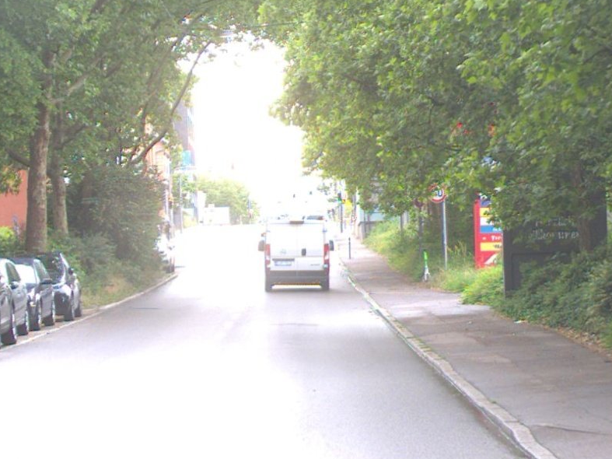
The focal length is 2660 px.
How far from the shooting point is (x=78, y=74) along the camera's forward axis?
67.5 m

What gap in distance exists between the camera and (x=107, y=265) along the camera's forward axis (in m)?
70.8

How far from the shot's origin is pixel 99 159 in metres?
74.6

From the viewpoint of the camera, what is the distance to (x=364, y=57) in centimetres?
4518

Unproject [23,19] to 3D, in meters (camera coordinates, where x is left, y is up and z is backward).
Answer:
(6.76, 4.99, -64.10)

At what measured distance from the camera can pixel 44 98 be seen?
6122cm

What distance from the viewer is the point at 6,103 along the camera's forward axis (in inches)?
2404

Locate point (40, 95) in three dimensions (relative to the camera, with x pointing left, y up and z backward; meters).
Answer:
(6.09, 3.06, -61.28)

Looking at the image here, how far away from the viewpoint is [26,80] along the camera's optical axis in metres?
61.1

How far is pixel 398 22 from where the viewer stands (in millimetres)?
44970

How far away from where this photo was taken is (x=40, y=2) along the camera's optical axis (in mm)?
62876

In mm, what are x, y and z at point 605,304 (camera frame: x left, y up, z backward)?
(-4699, -1163, -41761)
